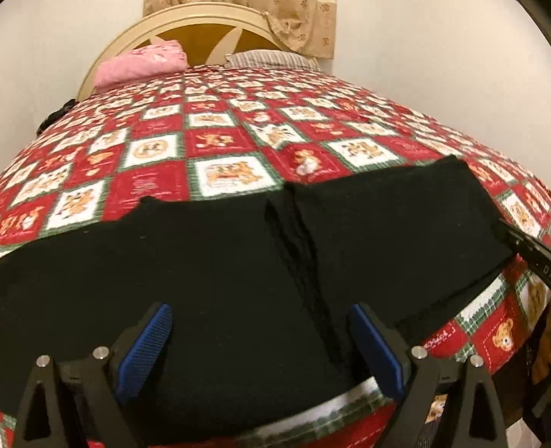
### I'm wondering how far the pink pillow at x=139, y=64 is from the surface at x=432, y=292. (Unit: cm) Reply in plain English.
The Euclidean distance from the surface at x=432, y=292 to the pink pillow at x=139, y=64 measures 151.0 cm.

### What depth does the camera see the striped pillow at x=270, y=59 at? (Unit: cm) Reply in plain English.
Relative to the camera, the striped pillow at x=270, y=59 sits at a depth of 123.6 cm.

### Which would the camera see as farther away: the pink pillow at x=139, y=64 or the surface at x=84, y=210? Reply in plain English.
Of the pink pillow at x=139, y=64 and the surface at x=84, y=210, the one sitting further away is the pink pillow at x=139, y=64.

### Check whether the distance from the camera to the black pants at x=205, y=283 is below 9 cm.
No

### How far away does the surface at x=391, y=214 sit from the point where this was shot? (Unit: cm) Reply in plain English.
Looking through the camera, the surface at x=391, y=214 is about 16.5 cm away.

